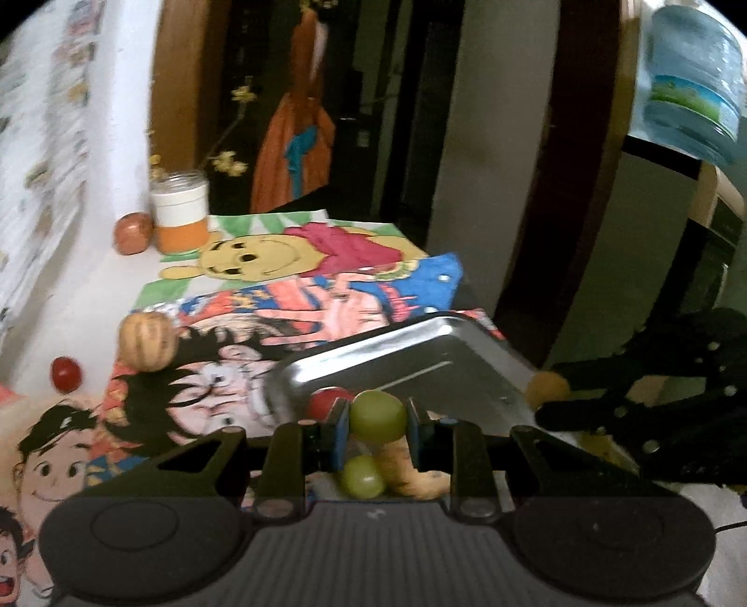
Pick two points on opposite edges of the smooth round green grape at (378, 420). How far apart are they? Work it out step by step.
Real span ≈ 2.7 cm
Opposite edges: (378, 389), (378, 447)
Apparent span = 447 − 389 = 58 px
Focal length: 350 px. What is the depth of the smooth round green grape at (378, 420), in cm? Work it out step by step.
Depth = focal length × real span / apparent span = 350 × 2.7 / 58 = 16.3 cm
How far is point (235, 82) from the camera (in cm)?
55.5
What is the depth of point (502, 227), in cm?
111.4
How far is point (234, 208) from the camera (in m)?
0.733
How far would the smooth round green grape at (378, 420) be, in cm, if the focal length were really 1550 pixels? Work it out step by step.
Depth = focal length × real span / apparent span = 1550 × 2.7 / 58 = 72.2 cm
